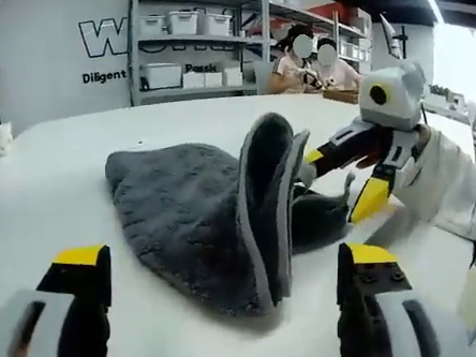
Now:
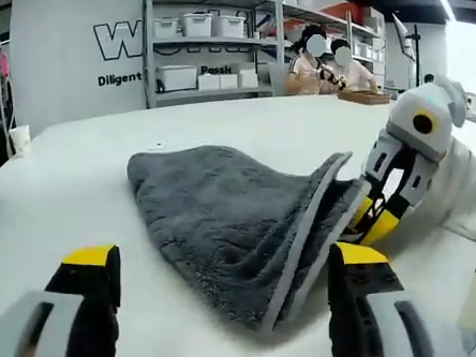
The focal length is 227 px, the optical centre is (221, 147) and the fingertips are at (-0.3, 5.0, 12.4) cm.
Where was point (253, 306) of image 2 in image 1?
[238, 305]
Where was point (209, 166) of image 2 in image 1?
[189, 165]
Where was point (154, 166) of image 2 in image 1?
[133, 165]
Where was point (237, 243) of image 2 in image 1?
[216, 245]
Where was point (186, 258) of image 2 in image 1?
[166, 265]
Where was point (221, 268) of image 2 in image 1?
[202, 272]
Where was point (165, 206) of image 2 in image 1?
[143, 206]
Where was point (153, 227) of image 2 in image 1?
[131, 232]
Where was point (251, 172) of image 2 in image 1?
[231, 170]
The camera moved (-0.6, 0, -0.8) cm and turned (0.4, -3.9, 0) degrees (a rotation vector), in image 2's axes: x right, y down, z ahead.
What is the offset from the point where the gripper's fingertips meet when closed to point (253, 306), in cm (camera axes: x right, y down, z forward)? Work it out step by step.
Match in image 1: (238, 305)
Lens distortion: too large to triangulate
Estimated depth ≈ 12.3 cm
Right of the camera ≈ 2.1 cm
Down from the camera ≈ 10.5 cm
From the fingertips = (right, down, depth) - fingertips = (2.1, 10.5, 12.3) - (-0.3, 5.0, 12.4) = (2.4, 5.5, -0.1) cm
Between the fingers? no
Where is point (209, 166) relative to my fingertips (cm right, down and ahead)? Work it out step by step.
Match in image 1: (189, 165)
Lens distortion: small
Without the rotation = (189, 165) rotated by (-0.4, 3.9, 0) degrees = (205, 166)
Disparity in x = 205 - 209 = -4 px, too small to triangulate
Estimated depth ≈ 33.8 cm
Right of the camera = (x - centre x) · depth / focal length = (209 - 221) · 33.8 / 227 = -1.8 cm
Down from the camera = (y - centre y) · depth / focal length = (166 - 147) · 33.8 / 227 = 2.8 cm
From the fingertips = (right, down, depth) - fingertips = (-1.8, 2.8, 33.8) - (-0.3, 5.0, 12.4) = (-1.5, -2.2, 21.4) cm
Between the fingers? no
